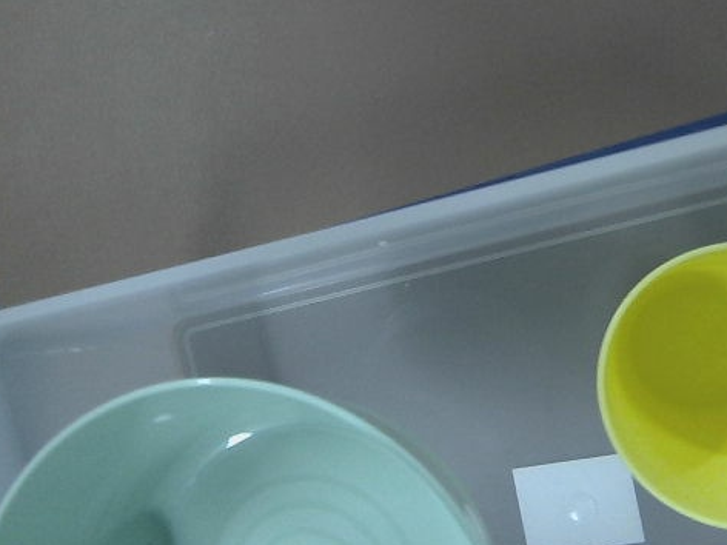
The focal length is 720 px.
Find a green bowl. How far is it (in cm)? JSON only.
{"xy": [222, 504], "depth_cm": 21.3}
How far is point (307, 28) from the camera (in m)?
0.288
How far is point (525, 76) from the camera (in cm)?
27.5
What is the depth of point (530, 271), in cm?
27.4
